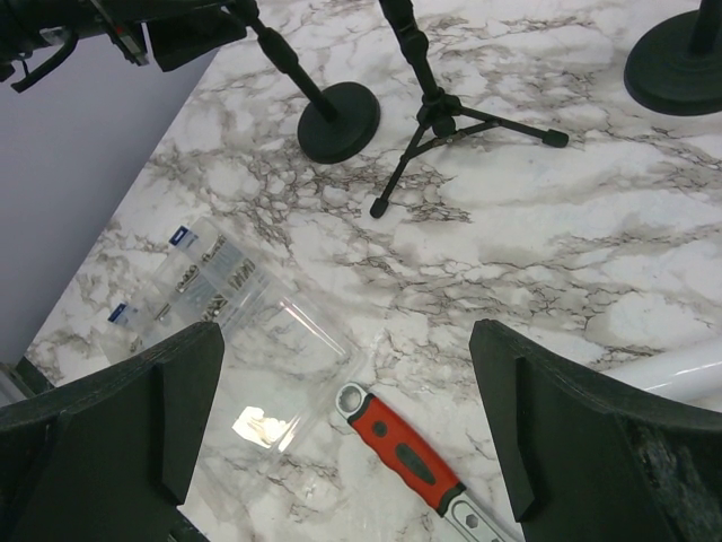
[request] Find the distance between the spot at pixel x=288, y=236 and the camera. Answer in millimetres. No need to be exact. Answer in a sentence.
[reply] The camera is separated from the spot at pixel x=288, y=236 by 516 mm.
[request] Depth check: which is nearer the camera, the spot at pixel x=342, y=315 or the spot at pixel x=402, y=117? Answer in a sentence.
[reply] For the spot at pixel x=342, y=315 versus the spot at pixel x=402, y=117, closer to the camera is the spot at pixel x=342, y=315.
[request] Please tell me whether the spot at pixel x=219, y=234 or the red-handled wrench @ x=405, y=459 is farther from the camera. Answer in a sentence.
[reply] When the spot at pixel x=219, y=234 and the red-handled wrench @ x=405, y=459 are compared by camera distance, the farther is the spot at pixel x=219, y=234.
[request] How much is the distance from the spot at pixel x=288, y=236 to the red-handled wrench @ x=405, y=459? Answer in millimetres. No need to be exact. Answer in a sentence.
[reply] The distance from the spot at pixel x=288, y=236 to the red-handled wrench @ x=405, y=459 is 280 mm.
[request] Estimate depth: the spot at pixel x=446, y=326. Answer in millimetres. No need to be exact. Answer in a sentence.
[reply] Seen from the camera, the spot at pixel x=446, y=326 lies at a depth of 395 mm.
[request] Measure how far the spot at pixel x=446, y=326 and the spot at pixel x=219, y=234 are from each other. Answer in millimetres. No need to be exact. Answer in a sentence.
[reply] The distance from the spot at pixel x=446, y=326 to the spot at pixel x=219, y=234 is 317 mm.
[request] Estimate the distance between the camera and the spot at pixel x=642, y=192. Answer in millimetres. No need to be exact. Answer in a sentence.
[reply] The spot at pixel x=642, y=192 lies at roughly 370 mm from the camera.
